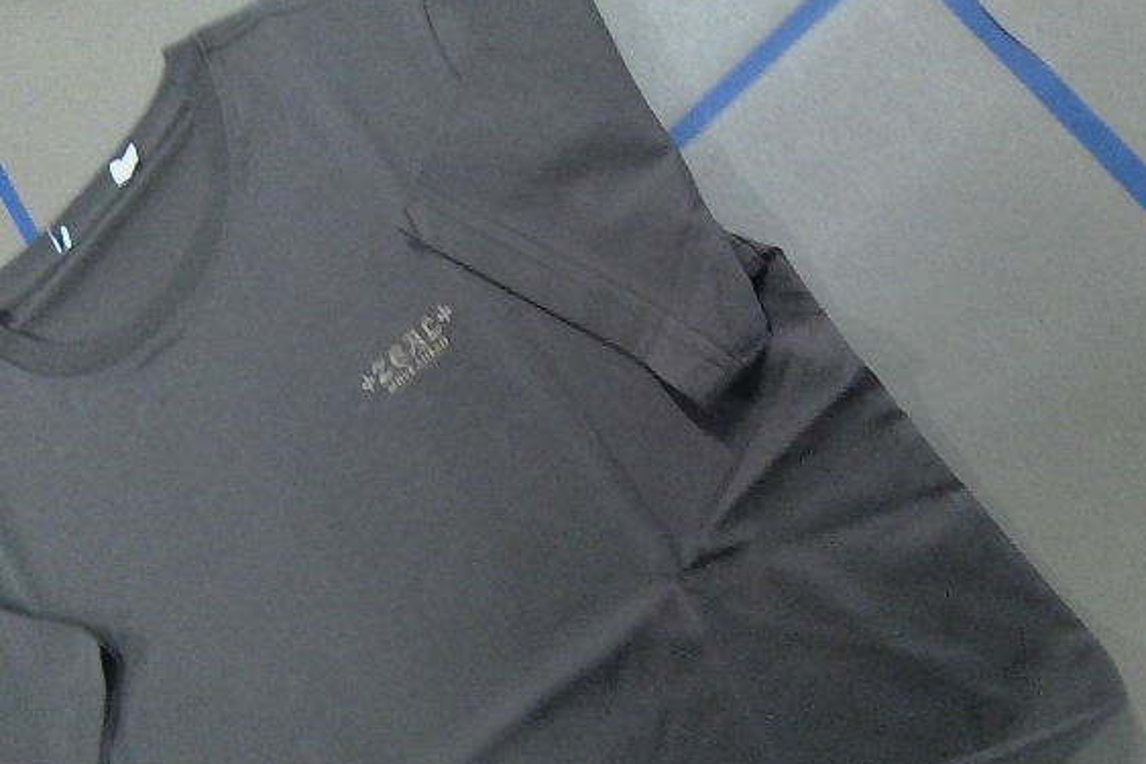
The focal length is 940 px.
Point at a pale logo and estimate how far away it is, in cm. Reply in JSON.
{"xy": [422, 343], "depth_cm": 40.8}
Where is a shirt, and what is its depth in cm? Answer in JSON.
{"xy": [491, 583], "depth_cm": 39.0}
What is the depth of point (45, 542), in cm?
47.5
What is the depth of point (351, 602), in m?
0.412
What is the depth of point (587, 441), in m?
0.379
